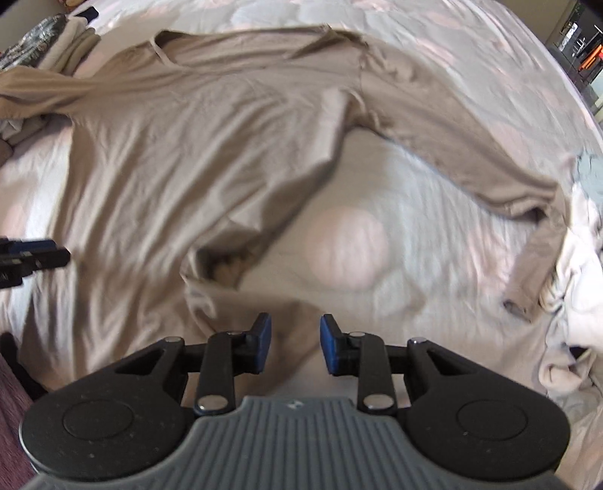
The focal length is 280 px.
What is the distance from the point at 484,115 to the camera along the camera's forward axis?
28.4cm

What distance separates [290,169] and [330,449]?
0.795 ft

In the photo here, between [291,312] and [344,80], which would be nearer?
[291,312]

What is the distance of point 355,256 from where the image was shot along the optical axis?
0.761ft

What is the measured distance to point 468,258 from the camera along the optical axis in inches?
9.18

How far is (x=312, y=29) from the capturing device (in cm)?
31.1

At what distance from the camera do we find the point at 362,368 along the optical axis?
73 millimetres

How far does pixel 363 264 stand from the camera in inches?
9.07

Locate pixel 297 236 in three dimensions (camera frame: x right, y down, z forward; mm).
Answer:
(0, -15, 237)

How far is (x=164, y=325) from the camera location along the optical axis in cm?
21.3

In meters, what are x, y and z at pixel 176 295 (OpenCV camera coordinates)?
(-0.101, 0.035, 0.221)

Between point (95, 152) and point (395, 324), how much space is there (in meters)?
0.38

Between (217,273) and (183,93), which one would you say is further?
(183,93)

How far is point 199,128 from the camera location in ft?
0.88

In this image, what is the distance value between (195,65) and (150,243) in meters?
0.26

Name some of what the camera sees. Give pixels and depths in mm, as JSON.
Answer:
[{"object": "shirt", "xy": [207, 151], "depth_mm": 259}]

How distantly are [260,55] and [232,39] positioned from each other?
0.07 m
